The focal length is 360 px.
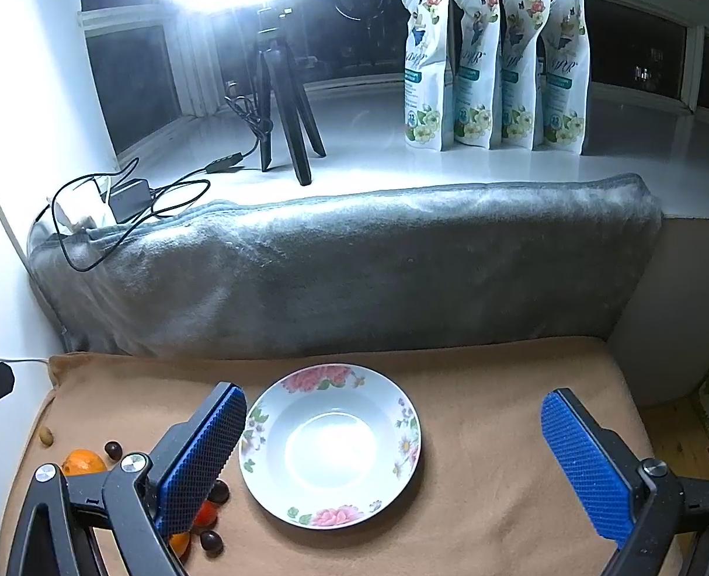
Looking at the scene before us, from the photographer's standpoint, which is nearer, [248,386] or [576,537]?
[576,537]

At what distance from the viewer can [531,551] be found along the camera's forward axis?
0.221m

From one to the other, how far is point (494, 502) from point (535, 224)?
0.257 m

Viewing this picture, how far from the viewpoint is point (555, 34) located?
324mm

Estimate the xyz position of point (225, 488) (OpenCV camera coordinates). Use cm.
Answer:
(-13.7, 20.2, 31.1)

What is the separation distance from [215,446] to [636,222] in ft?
1.216

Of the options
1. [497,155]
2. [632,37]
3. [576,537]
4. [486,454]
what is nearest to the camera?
[576,537]

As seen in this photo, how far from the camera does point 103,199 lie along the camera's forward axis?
0.384 metres

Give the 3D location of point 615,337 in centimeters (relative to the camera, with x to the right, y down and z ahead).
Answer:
(33.2, 6.6, 37.1)

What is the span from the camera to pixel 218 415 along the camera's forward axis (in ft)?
0.307

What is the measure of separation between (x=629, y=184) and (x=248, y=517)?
1.669 feet

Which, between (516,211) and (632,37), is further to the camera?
(632,37)

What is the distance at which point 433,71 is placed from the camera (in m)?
0.356

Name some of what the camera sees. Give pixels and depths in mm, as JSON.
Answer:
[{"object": "flowered white plate", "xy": [330, 444], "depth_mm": 340}]

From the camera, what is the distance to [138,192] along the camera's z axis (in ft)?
1.370

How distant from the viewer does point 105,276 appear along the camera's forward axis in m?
0.356

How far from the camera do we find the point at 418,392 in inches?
14.53

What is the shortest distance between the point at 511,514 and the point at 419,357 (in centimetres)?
20.1
